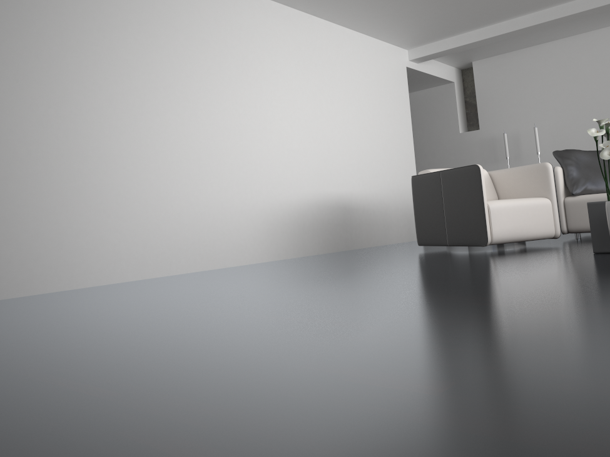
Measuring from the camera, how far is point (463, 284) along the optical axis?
2.42 metres

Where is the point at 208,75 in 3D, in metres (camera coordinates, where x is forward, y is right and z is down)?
(4.53, -0.82, -1.28)

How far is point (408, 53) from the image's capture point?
707 cm

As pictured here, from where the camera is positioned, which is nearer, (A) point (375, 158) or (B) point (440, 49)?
(A) point (375, 158)

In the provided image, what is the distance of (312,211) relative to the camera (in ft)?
17.9

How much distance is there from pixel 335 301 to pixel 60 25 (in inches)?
110

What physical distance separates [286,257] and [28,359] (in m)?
3.63

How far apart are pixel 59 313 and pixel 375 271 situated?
171cm

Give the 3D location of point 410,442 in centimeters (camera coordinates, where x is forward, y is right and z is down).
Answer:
(80, 15, 29)

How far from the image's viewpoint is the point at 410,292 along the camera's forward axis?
91.0 inches

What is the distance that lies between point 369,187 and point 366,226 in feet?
1.47

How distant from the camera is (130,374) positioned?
4.29 feet

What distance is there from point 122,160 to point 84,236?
60cm

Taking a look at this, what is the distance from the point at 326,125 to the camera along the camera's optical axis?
5.69 metres

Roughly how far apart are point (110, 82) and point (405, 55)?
434 cm

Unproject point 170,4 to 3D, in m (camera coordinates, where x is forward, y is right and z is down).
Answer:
(4.27, -1.09, -1.80)

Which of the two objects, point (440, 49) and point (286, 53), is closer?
point (286, 53)

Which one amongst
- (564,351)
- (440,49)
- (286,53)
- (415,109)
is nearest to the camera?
(564,351)

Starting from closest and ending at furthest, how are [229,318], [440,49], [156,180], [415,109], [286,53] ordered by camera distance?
[229,318] → [156,180] → [286,53] → [440,49] → [415,109]

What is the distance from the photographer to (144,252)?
159 inches

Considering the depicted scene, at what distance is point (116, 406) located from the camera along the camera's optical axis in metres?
1.08

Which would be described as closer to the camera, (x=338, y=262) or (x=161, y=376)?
(x=161, y=376)

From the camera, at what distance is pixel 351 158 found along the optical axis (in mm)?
5999
